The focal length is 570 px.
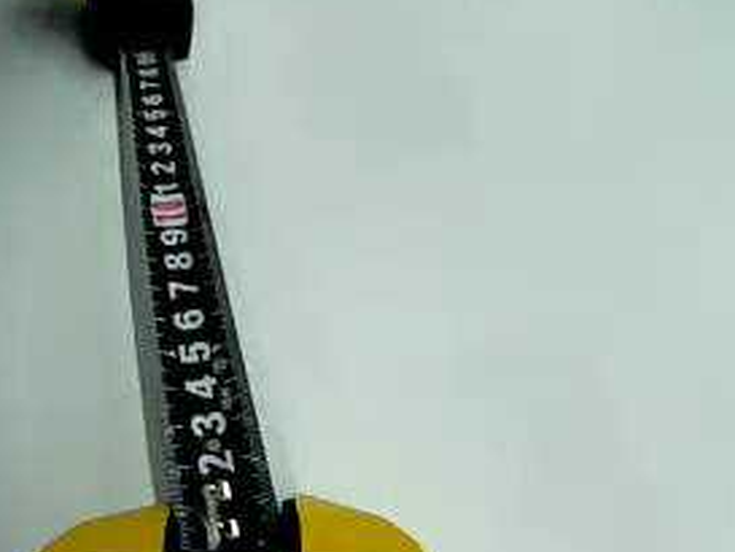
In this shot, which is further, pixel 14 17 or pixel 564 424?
pixel 14 17

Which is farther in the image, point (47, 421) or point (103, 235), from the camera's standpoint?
point (103, 235)

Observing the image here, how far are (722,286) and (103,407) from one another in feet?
0.74

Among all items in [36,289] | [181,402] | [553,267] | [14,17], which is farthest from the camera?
[14,17]

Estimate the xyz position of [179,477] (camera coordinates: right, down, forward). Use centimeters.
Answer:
(-4.1, 4.7, 12.0)

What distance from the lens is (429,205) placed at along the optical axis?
19.9cm

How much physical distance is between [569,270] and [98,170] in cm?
17.1

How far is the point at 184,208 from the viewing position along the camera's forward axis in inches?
6.77

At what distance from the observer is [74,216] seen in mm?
173

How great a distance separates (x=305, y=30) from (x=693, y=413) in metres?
0.23

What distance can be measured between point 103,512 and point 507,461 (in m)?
0.11

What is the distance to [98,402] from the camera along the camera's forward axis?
139 mm

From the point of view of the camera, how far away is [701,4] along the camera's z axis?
38.1cm

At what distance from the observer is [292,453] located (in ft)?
0.47

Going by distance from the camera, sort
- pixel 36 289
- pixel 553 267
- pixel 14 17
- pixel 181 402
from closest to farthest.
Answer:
pixel 181 402
pixel 36 289
pixel 553 267
pixel 14 17

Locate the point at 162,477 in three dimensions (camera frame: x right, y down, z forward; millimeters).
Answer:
(-46, 49, 124)

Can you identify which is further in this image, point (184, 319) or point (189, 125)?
point (189, 125)

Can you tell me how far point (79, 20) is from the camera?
0.24 m

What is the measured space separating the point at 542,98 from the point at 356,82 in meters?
0.09

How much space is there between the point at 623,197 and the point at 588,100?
0.06m

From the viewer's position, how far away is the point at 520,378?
0.544ft

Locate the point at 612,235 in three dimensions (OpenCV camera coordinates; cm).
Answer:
(9.5, -1.3, 20.6)

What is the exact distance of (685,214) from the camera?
0.726 feet
